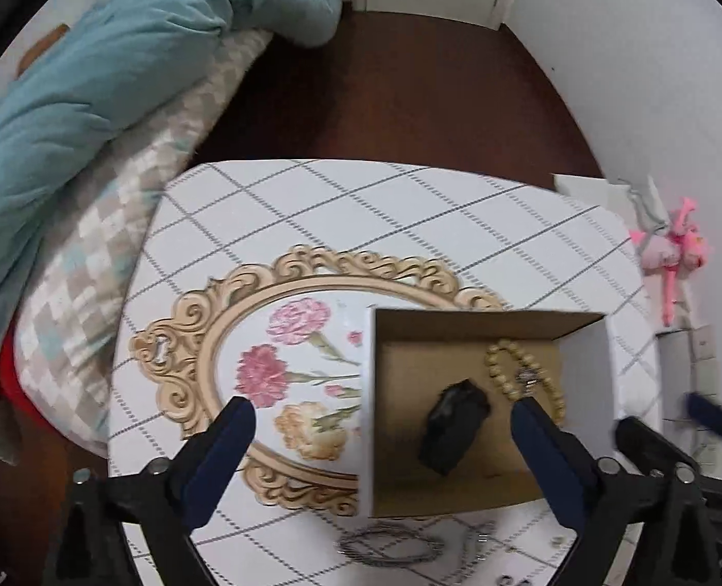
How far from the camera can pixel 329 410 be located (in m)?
0.22

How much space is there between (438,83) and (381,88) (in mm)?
254

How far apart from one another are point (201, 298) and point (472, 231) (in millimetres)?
254

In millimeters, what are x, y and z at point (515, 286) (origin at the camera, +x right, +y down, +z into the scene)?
(140, -7, 264)

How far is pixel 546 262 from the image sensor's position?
10.78 inches

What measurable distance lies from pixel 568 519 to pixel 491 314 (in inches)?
5.52

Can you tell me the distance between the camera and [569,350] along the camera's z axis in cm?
22.3

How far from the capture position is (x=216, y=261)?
265mm

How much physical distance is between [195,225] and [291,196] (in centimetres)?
10.1

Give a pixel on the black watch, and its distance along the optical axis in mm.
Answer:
(453, 429), 170 mm

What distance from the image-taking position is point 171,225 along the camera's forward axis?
0.28 metres

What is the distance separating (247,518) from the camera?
190 millimetres

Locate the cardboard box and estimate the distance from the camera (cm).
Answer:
(591,369), 19.1 cm

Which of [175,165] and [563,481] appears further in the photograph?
[175,165]

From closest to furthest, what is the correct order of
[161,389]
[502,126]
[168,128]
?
[161,389], [168,128], [502,126]

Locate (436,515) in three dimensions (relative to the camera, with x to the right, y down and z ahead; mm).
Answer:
(39, 119, 136)

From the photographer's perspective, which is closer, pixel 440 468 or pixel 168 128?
pixel 440 468

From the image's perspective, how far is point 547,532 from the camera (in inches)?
7.17

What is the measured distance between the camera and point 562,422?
215 mm
